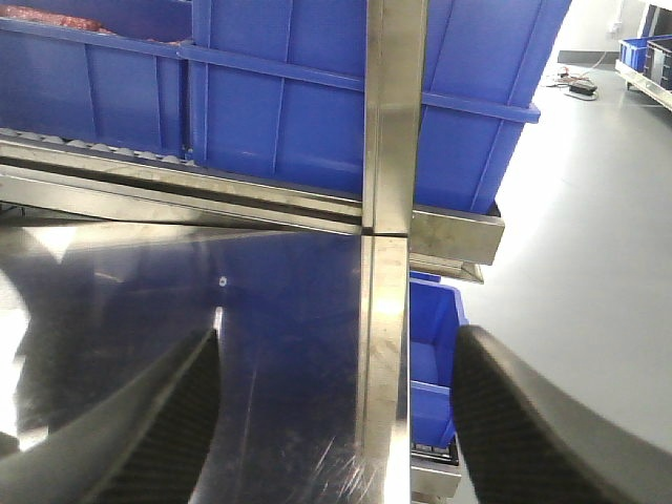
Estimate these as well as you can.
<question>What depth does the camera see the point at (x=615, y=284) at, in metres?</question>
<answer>2.062</answer>
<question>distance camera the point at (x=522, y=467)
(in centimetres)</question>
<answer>8.4</answer>
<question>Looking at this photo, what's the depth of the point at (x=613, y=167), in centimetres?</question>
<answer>295.0</answer>
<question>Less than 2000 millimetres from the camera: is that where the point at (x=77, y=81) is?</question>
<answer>Yes</answer>
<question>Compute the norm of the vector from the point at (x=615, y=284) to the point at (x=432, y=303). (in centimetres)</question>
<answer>110.2</answer>
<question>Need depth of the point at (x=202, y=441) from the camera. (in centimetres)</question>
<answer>10.8</answer>
